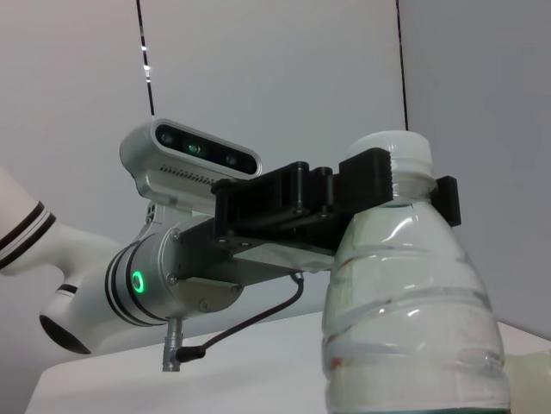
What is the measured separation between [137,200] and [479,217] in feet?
1.58

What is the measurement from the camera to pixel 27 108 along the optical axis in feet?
2.34

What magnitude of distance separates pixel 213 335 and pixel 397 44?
535mm

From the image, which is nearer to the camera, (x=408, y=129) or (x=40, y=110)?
(x=40, y=110)

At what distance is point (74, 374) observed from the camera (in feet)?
2.25

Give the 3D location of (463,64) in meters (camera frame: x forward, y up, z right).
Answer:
(0.698, 0.191, 0.242)

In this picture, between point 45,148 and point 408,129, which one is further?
point 408,129

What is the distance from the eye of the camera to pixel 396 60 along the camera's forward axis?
0.83 metres

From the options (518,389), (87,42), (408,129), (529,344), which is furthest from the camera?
(408,129)

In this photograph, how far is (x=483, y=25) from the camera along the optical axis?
651mm

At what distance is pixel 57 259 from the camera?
0.45 meters

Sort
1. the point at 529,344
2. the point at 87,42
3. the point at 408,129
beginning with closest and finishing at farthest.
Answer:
the point at 529,344
the point at 87,42
the point at 408,129

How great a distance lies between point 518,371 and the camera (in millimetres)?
443

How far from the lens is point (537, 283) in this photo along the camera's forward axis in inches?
25.05

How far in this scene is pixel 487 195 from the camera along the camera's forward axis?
694 mm

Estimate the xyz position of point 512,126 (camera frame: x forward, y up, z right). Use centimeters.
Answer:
(63.3, 9.8, 27.8)

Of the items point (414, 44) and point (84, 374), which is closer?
point (84, 374)

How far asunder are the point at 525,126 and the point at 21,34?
0.65 meters

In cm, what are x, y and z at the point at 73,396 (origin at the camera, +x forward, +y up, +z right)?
(61.4, -21.9, -24.2)

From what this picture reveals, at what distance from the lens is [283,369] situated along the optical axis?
0.62 meters

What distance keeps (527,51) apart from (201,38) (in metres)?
0.43

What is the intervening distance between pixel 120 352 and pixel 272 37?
1.681 ft

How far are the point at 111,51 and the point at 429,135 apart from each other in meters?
0.48
